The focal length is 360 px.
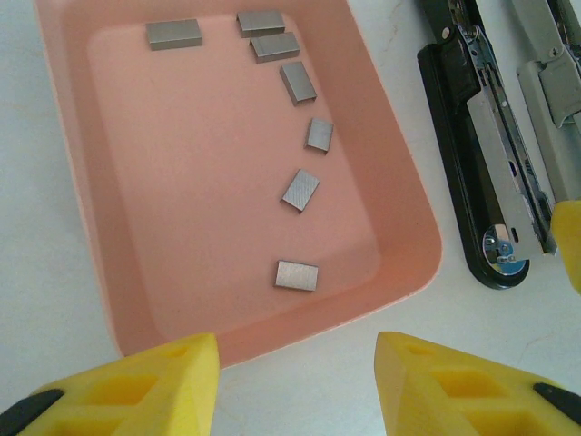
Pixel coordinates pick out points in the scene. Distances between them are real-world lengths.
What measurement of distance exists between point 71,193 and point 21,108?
0.05 meters

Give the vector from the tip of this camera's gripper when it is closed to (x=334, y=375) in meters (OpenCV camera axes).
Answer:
(0.019, 0.040, 0.075)

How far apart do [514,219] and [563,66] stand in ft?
0.37

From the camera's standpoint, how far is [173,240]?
0.545ft

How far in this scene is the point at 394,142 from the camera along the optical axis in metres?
0.16

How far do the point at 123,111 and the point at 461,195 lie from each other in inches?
7.32

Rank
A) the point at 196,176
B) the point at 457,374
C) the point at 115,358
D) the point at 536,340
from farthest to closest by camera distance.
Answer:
the point at 536,340
the point at 196,176
the point at 115,358
the point at 457,374

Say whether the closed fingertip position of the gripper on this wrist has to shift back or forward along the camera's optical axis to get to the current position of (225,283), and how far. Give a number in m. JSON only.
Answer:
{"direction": "forward", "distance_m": 0.072}

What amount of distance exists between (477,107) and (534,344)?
13.5 cm

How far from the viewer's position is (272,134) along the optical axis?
19.0cm

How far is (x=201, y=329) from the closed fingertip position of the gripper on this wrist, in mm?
79

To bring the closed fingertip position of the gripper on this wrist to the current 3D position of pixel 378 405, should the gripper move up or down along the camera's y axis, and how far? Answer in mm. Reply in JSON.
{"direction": "down", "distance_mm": 55}

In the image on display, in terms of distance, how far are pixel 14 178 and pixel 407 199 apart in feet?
0.58

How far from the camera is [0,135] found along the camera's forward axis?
0.16m

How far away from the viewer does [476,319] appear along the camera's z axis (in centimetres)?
19.1

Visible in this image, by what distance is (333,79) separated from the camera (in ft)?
0.62

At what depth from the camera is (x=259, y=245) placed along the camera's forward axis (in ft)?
0.57

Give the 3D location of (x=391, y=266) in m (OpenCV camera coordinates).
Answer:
(0.049, 0.024, 0.175)

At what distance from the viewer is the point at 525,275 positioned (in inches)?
7.67

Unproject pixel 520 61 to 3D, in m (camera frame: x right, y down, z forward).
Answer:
(0.160, -0.109, 0.246)

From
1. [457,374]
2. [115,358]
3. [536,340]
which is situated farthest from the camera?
[536,340]

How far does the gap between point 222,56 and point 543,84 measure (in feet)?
0.68

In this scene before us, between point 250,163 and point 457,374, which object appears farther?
point 250,163

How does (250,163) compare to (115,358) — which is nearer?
(115,358)

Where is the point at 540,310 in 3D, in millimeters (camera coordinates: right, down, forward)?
(142, 53, 201)

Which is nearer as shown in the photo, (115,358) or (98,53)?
(115,358)

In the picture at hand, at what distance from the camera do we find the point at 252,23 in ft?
0.65
